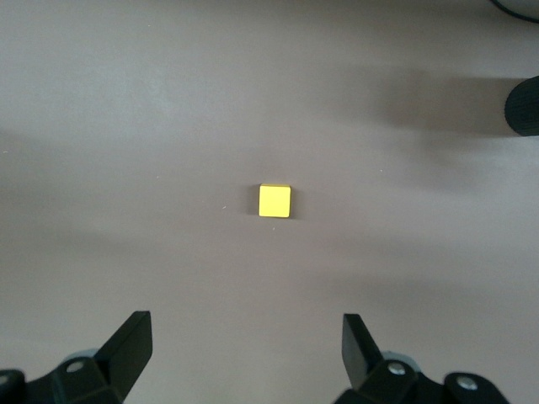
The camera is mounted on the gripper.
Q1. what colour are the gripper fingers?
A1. black

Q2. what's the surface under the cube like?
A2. It's a plain, smooth greyish surface with soft shadows and a few small specks.

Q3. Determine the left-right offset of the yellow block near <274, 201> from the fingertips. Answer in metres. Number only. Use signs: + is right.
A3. 0.018

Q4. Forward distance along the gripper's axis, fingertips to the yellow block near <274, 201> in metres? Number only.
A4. 0.375

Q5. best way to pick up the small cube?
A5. centre the jaws, pinch opposite sides

